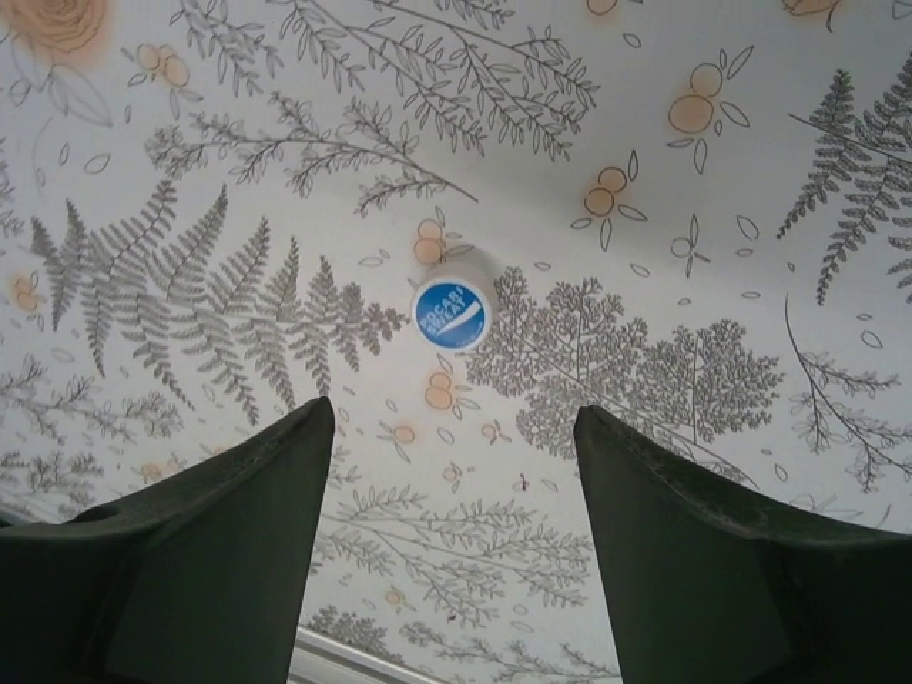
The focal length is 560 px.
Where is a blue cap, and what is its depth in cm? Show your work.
Position in the image: (452, 315)
Opposite edges: (415, 309), (488, 318)
Span in pixels = √((488 − 415)² + (318 − 309)²) = 74 px
Real span ≈ 2.5 cm
Distance from the camera = focal length × real span ÷ span in pixels = 560 × 2.5 ÷ 74 = 18.9 cm
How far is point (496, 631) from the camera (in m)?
0.273
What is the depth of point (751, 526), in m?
0.067
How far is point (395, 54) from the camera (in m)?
0.178
